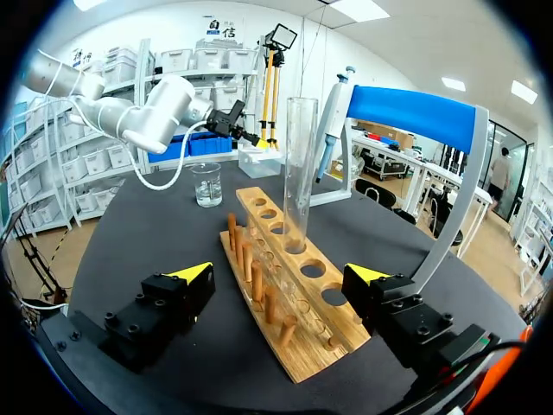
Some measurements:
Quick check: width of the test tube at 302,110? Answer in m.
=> Maybe 0.019 metres.
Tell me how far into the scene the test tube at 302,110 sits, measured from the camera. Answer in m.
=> Around 0.103 metres.
